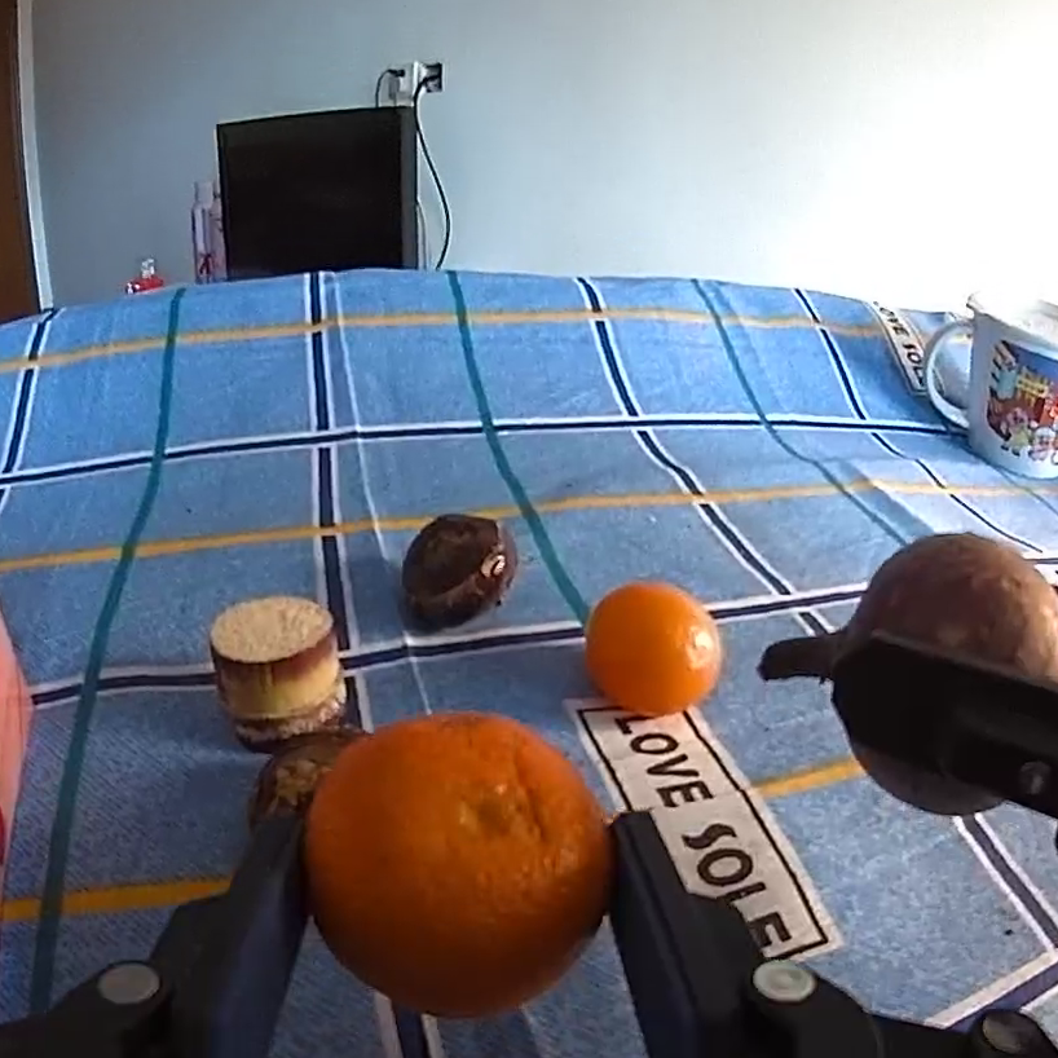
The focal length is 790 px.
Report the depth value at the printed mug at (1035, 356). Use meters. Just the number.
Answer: 0.341
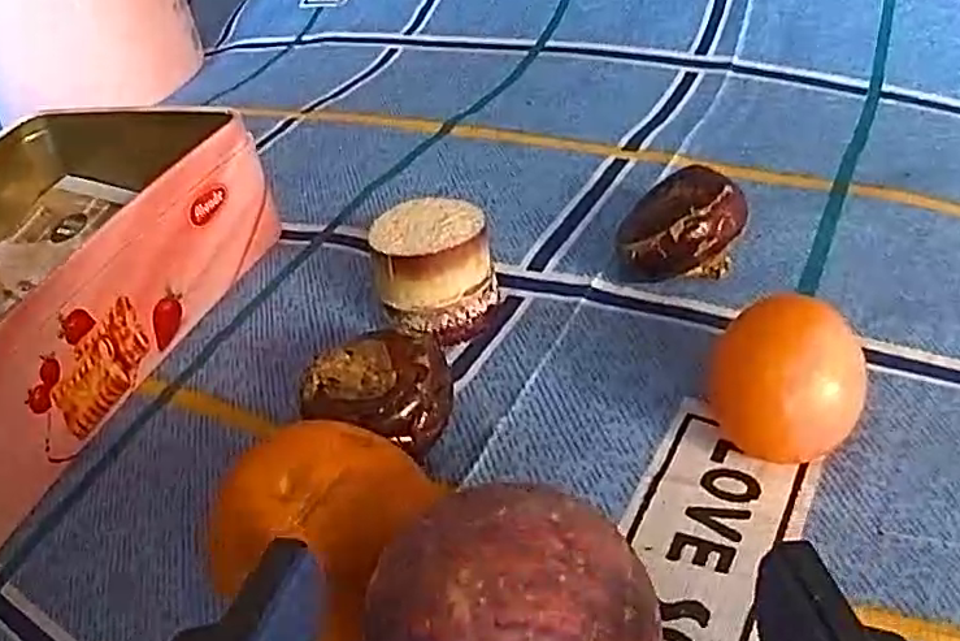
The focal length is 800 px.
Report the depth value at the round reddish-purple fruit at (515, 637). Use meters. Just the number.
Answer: 0.103
